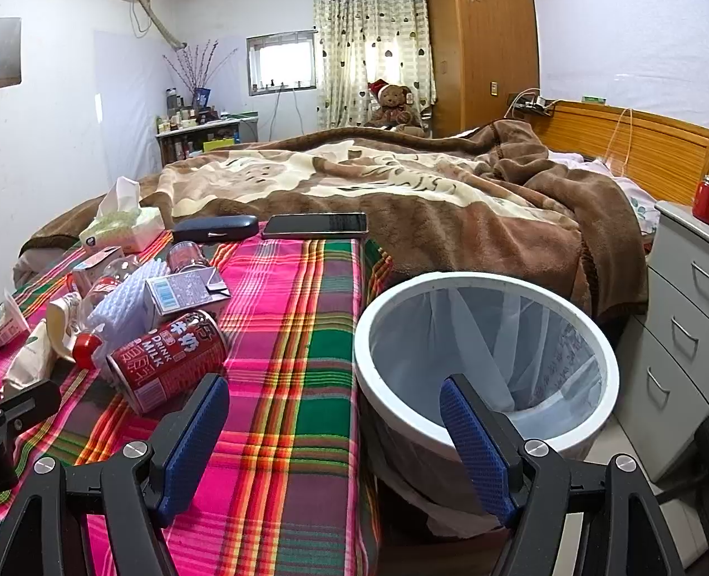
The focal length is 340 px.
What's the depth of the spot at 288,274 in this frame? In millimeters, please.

Depth: 388 mm.

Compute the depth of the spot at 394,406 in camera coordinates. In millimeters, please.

Roughly 212 mm from the viewpoint.

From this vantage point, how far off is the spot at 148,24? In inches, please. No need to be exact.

65 in, roughly.

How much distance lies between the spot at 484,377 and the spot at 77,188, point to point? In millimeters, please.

They're about 2014 mm apart.

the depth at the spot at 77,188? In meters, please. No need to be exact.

Its depth is about 1.35 m.

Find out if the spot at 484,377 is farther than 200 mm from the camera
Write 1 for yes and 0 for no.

1

